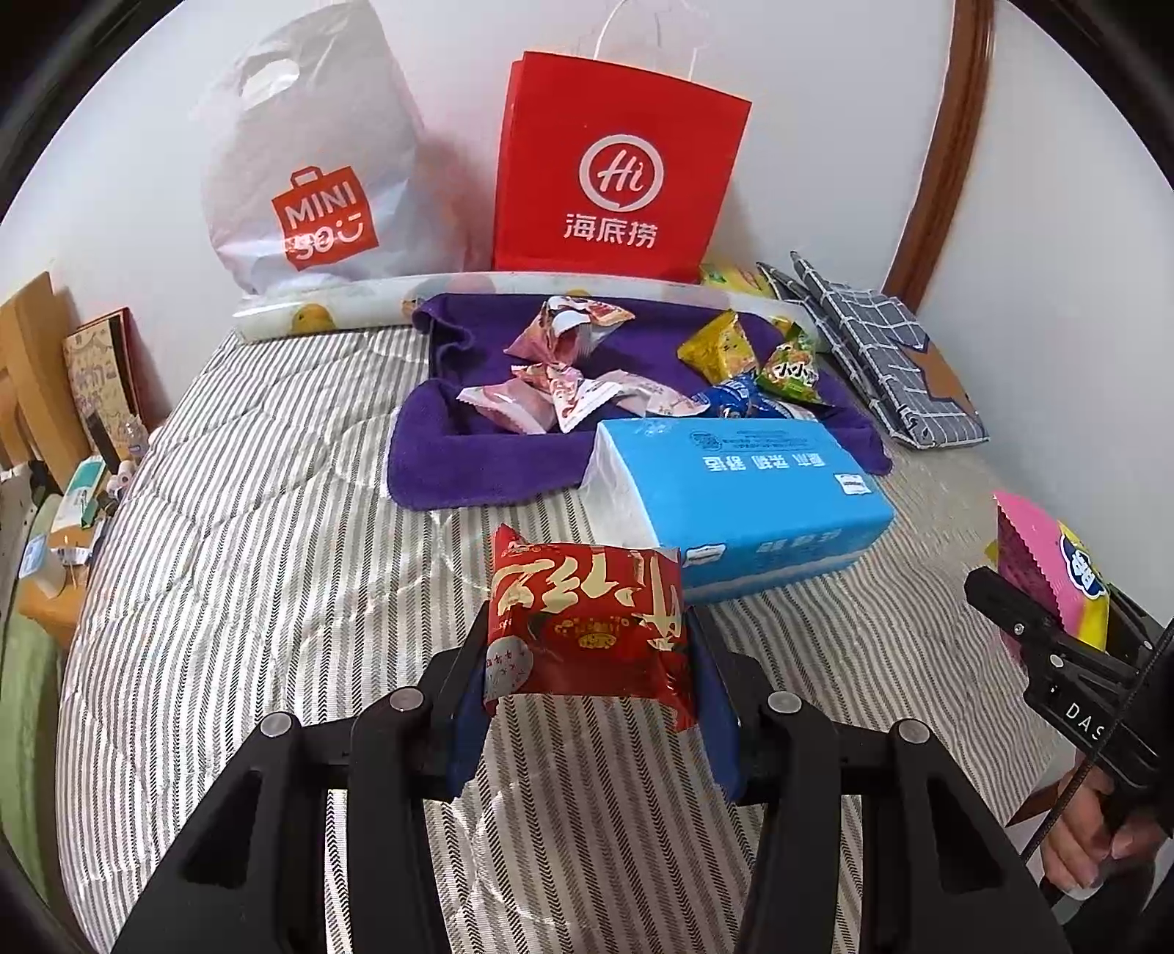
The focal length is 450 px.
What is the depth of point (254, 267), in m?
0.29
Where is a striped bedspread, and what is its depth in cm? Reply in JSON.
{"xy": [263, 577], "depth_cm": 18.1}
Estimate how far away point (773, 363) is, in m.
0.35
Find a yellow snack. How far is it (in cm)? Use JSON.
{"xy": [719, 352], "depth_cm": 34.4}
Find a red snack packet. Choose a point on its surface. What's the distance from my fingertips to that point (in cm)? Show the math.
Where the fingertips would meet: pixel (595, 617), depth ≈ 13.1 cm
Red snack packet: pixel (580, 617), depth ≈ 9.6 cm
Ahead = object depth − fingertip depth = 9.6 − 13.1 = -3.5 cm
Right of the fingertips ≈ -0.3 cm
Down from the fingertips ≈ -0.9 cm
Distance = √(ahead² + right² + down²) = √((-3.5)² + (-0.3)² + (-0.9)²) = 3.6 cm
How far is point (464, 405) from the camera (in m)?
0.24
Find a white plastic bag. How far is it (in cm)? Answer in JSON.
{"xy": [320, 190], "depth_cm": 26.4}
